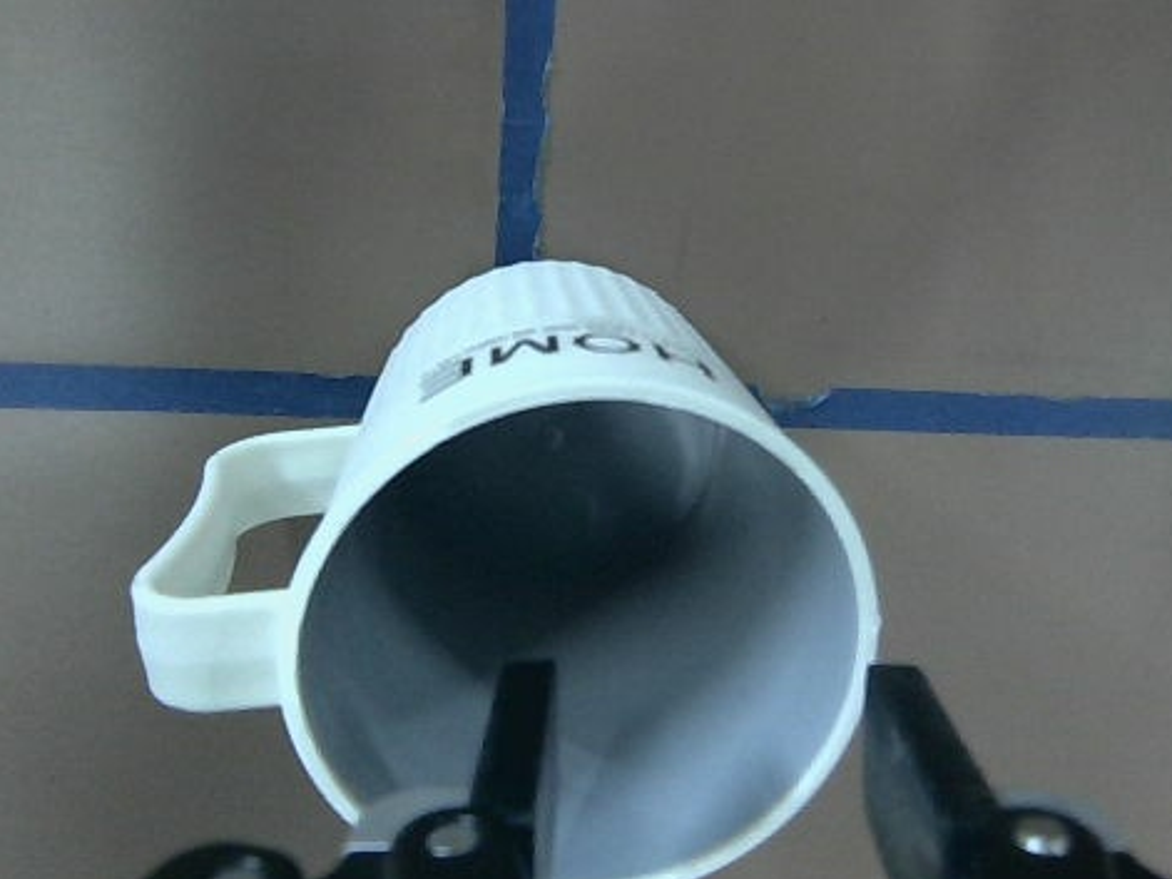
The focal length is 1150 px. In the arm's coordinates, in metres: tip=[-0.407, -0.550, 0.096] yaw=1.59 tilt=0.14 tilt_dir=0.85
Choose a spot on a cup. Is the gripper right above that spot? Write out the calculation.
Cup: pixel (566, 489)
Going straight down, the gripper lands at: (633, 494)
Gap right in the image ~ -0.015 m
Gap up in the image ~ 0.001 m
Image right, in the arm's axes = (cos(yaw), sin(yaw)) = (cos(1.59), sin(1.59)) = (-0.019, 1.000)
Image up, in the arm's axes = (-sin(yaw), cos(yaw)) = (-1.000, -0.019)
Move = gap right * image right + gap up * image up = -0.015 * (-0.019, 1.000) + 0.001 * (-1.000, -0.019) = (-0.001, -0.015) m
New position = tip + move = (-0.407, -0.550) + (-0.001, -0.015) = (-0.408, -0.565) m
Length of the move = sqrt((-0.001)**2 + (-0.015)**2) = 0.015 m
Lined up (within 0.02 m)? 0.015 < 0.02, so yes
